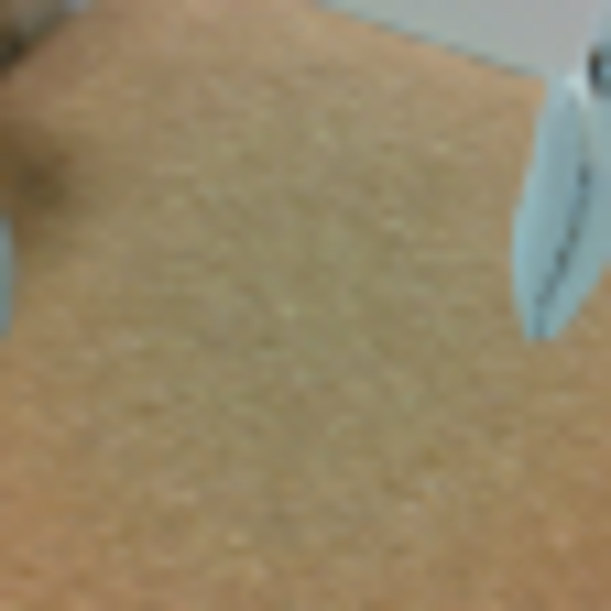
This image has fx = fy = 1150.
Question: Which one is closer up, the spot at pixel (x=343, y=561) or the spot at pixel (x=223, y=245)?
Answer: the spot at pixel (x=343, y=561)

Question: Estimate the camera's range to the spot at pixel (x=114, y=474).
Answer: approximately 0.406 m

Question: Estimate depth: the spot at pixel (x=441, y=605).
Answer: approximately 0.372 m

Question: How far does the camera sit from the spot at pixel (x=201, y=343)?
Answer: approximately 0.435 m

Question: Estimate the distance between the camera and the spot at pixel (x=420, y=420).
Answer: approximately 0.410 m

